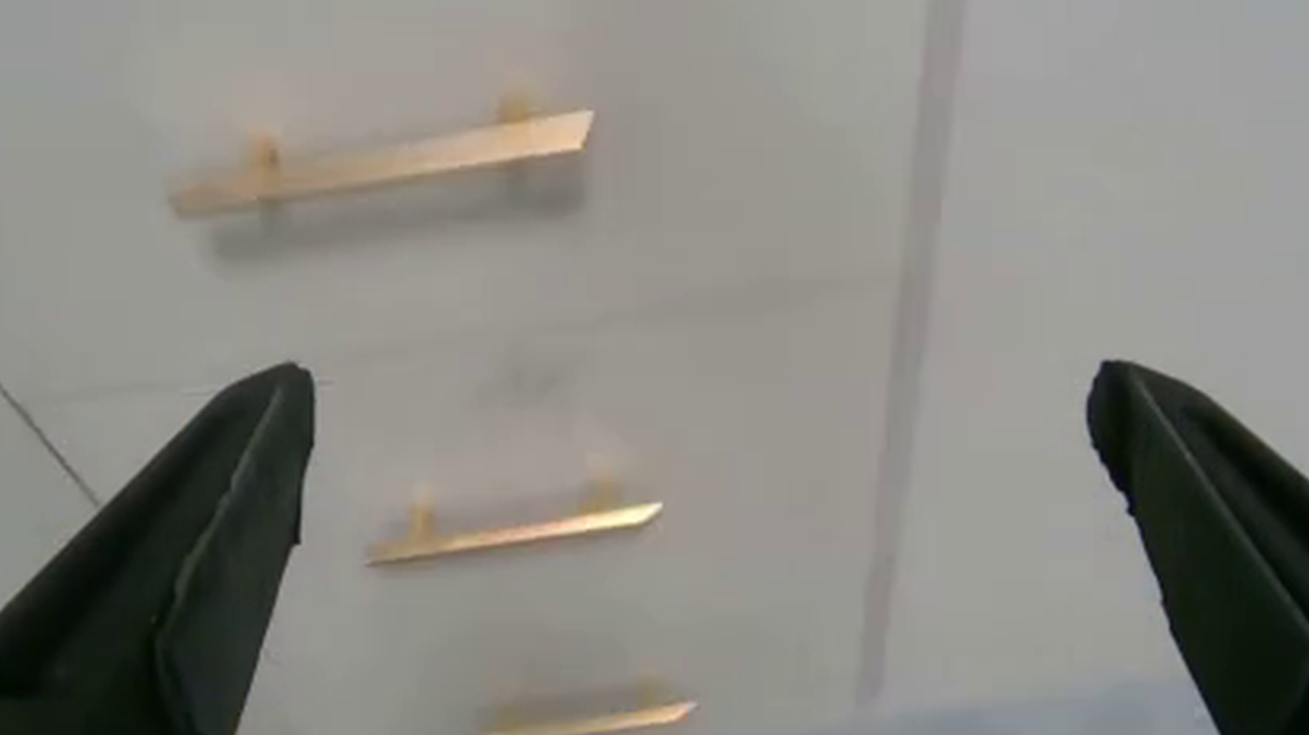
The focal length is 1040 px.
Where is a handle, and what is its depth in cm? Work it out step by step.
Position in the image: (527, 140)
Edges: (176, 190), (591, 118)
Apparent span = √((591 - 176)² + (190 - 118)²) = 421 px
Physical span ≈ 15.4 cm
Depth = focal length · physical span / apparent span = 1040 · 15.4 / 421 = 38.0 cm
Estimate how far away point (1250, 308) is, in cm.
48.9
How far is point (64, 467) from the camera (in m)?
0.486
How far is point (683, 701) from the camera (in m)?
0.705
